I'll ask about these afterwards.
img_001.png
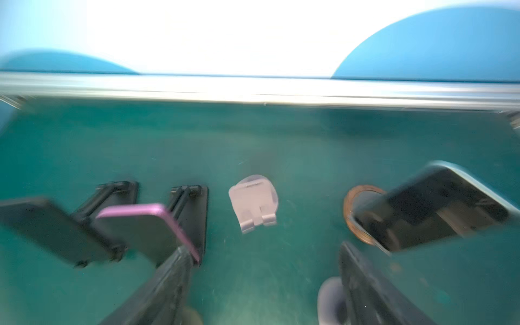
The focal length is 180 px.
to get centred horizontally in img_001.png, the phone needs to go left.
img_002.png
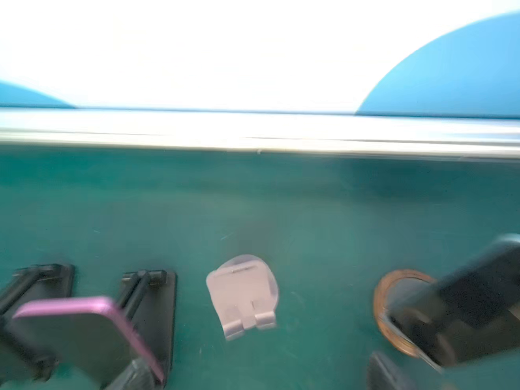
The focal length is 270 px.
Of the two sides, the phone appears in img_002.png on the right.
